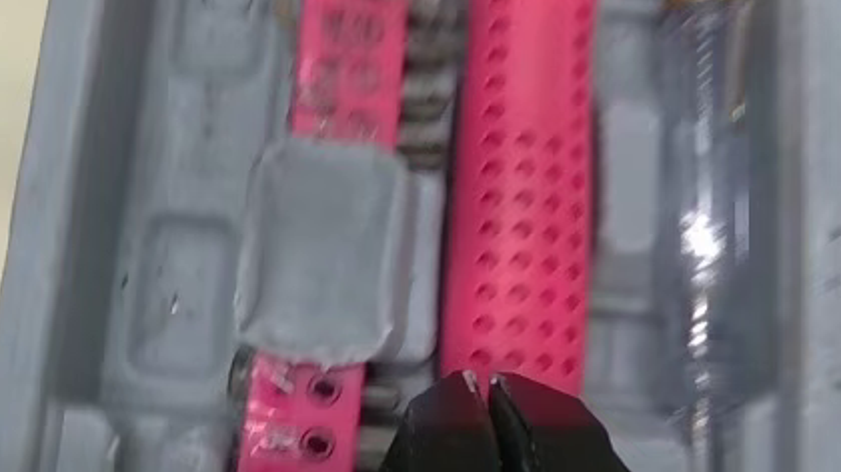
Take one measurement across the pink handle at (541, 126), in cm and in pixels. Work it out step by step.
Actual size ≈ 2.0 cm
Edge pixels: (459, 121), (591, 129)
Apparent size = √((591 - 459)² + (129 - 121)²) = 132 px
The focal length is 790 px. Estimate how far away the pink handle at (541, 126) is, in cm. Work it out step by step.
Depth = focal length × actual size / apparent size = 790 × 2.0 / 132 = 12.0 cm
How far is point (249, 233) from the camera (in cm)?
11.1
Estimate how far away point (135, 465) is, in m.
0.112
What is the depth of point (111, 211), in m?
0.117
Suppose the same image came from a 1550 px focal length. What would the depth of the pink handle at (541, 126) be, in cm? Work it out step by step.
Depth = focal length × actual size / apparent size = 1550 × 2.0 / 132 = 23.5 cm
